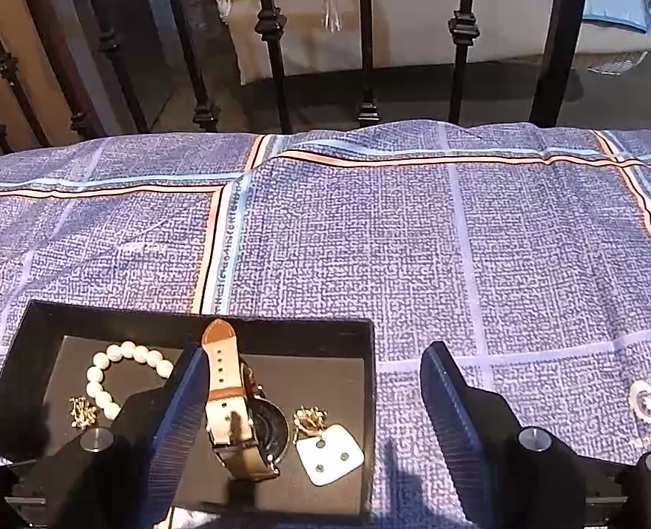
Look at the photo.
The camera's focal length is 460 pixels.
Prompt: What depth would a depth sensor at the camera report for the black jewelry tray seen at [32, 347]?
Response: 226 mm

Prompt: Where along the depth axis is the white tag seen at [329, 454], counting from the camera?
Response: 209 mm

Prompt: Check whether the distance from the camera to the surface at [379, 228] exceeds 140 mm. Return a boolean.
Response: true

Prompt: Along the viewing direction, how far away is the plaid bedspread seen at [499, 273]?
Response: 267 mm

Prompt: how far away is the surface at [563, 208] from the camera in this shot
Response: 286 mm

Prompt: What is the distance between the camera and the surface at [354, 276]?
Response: 276 mm

